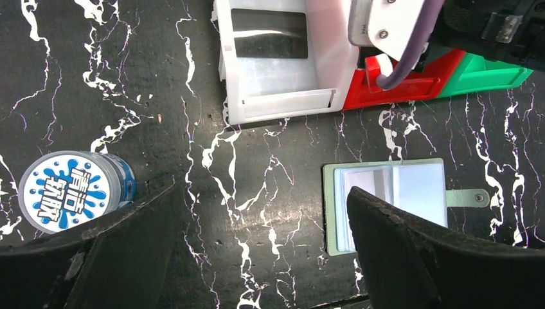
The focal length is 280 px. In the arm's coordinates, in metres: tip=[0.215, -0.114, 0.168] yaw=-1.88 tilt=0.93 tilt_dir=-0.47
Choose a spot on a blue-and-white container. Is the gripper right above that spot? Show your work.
Blue-and-white container: at (78, 183)
Going straight down, the gripper lands at: (234, 179)
Gap right in the image: about -0.125 m
Gap up in the image: about -0.001 m
Image right, in the arm's axes = (cos(yaw), sin(yaw)) = (cos(-1.88), sin(-1.88)) = (-0.304, -0.953)
Image up, in the arm's axes = (-sin(yaw), cos(yaw)) = (0.953, -0.304)
Move = gap right * image right + gap up * image up = -0.125 * (-0.304, -0.953) + (-0.001) * (0.953, -0.304) = (0.037, 0.119) m
Goal = tip + move = (0.215, -0.114) + (0.037, 0.119) = (0.252, 0.005) m
Distance to move = sqrt(0.037^2 + 0.119^2) = 0.125 m
Lined up (within 0.02 m)? 0.125 >= 0.02, so no
